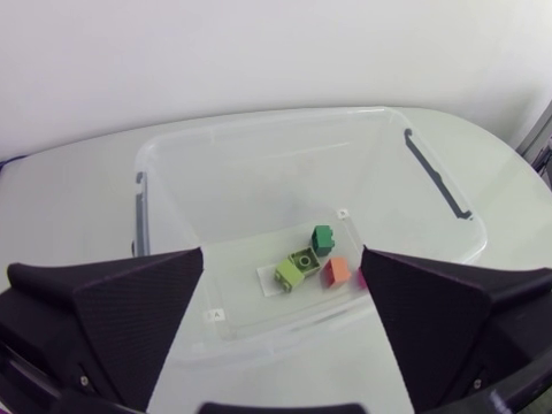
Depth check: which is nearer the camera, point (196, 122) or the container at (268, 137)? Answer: the container at (268, 137)
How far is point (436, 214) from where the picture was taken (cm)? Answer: around 23.9 centimetres
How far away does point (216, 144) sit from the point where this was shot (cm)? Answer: around 22.9 centimetres
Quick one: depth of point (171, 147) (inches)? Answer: around 8.5 inches
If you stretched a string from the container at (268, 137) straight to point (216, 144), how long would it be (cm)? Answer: around 5.0 centimetres
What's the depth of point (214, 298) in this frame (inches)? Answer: around 12.2 inches
